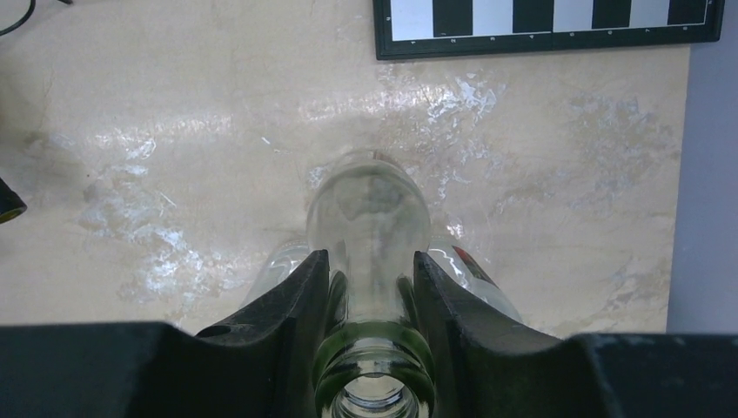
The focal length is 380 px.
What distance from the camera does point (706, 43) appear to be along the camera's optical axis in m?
0.36

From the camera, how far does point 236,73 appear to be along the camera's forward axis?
349 mm

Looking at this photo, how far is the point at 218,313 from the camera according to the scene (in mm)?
403

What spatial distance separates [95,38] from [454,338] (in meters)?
0.41

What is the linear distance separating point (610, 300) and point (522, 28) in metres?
0.31

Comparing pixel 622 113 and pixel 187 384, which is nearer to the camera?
pixel 187 384

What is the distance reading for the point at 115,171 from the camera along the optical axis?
0.36 m

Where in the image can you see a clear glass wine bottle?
[370,209]

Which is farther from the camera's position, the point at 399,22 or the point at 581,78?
the point at 581,78

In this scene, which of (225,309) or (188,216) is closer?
(188,216)

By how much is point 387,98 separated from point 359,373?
300mm

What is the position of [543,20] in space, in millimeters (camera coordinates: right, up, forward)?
(149, 173, 334)

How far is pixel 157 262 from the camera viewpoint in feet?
1.27

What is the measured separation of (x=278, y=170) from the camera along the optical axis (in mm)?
372

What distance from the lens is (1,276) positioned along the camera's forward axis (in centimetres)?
38.0

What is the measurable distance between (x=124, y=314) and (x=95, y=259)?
0.214 feet

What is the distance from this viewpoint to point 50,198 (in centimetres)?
36.5

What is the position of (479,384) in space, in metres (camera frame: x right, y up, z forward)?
(0.018, -0.030, 0.067)
